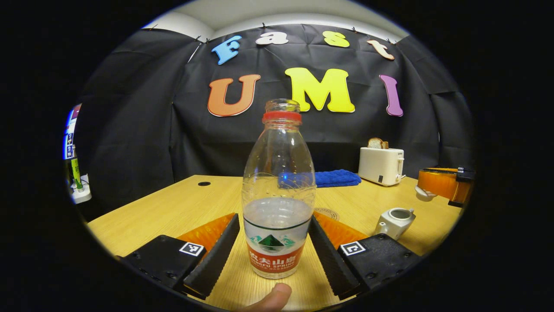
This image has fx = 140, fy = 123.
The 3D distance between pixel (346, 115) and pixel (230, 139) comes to 56 cm.
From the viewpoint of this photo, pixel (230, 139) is 59 cm away.
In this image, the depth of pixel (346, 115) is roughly 56 cm.
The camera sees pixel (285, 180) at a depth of 9 cm.
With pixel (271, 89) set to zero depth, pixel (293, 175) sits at -50 cm.
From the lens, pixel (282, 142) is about 9 cm away.
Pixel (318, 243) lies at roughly 10 cm from the camera.
